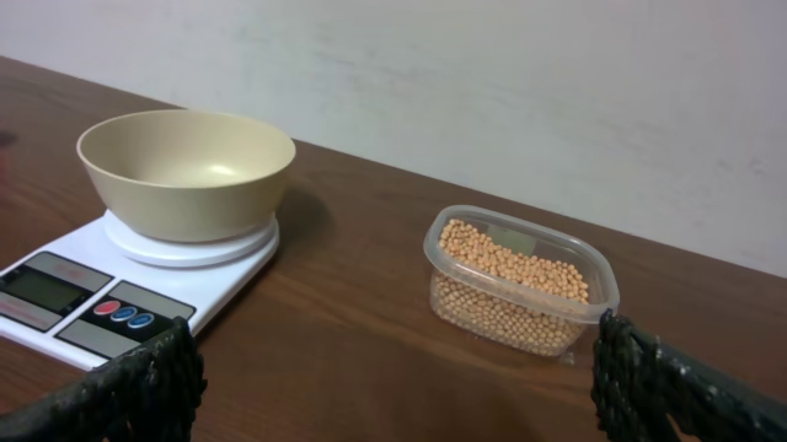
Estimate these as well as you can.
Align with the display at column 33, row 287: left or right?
It's left for the display at column 33, row 287.
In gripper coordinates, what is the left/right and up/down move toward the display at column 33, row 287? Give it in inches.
In the gripper's own frame, pointing the fingers straight at the display at column 33, row 287 calls for a shift of 10.1 inches left and 3.6 inches down.
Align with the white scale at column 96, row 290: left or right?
It's left for the white scale at column 96, row 290.
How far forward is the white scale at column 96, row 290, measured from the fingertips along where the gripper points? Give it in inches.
That'd be 6.6 inches.
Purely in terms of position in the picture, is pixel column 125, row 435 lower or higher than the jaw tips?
Pixel column 125, row 435 is lower in the picture.
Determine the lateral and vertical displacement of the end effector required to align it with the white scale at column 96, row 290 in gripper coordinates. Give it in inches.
It's 8.5 inches left and 3.8 inches down in the gripper's frame.
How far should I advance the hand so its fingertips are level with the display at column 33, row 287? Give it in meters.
Estimated 0.164 meters.
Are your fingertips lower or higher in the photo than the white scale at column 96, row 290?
In the photo, the fingertips appear lower than the white scale at column 96, row 290.
